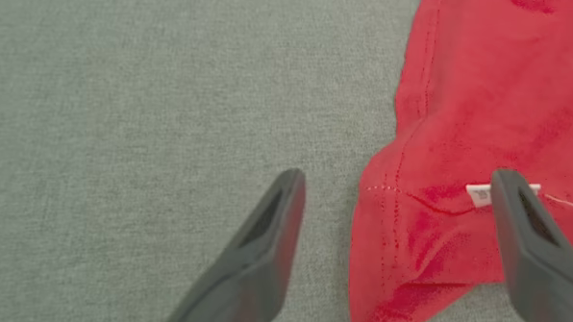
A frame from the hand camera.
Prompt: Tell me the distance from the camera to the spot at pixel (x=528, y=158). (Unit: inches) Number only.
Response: 7.5

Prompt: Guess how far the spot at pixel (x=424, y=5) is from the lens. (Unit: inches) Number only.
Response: 11.0

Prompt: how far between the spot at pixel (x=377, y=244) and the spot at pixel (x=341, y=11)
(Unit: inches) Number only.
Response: 6.6

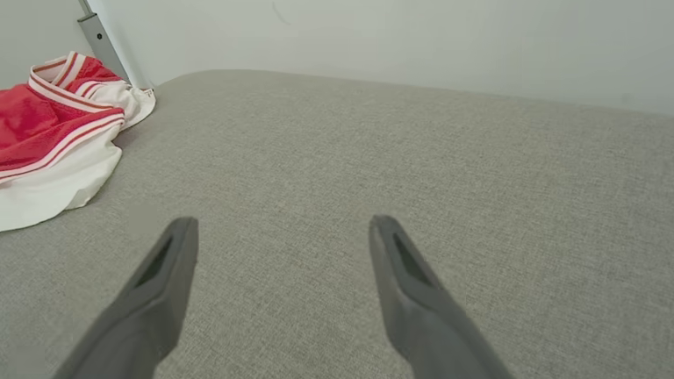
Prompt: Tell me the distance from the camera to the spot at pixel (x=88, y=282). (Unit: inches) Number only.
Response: 9.7

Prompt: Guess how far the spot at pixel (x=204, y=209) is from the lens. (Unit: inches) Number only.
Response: 10.8

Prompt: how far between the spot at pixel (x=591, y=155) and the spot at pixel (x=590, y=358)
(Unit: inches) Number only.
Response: 5.4

